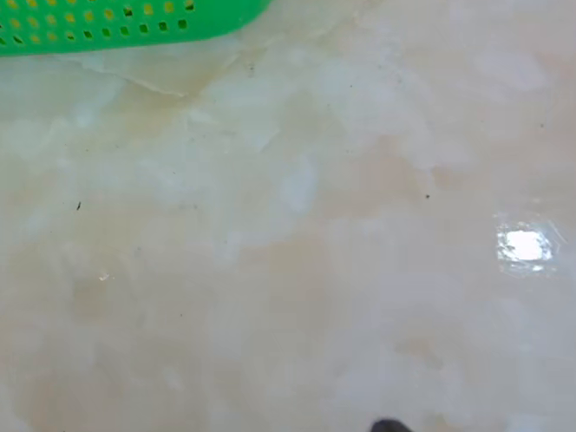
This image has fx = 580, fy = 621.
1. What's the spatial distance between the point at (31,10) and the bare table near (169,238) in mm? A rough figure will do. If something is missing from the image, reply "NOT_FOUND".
91
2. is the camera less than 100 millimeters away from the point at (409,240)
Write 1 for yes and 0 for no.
0
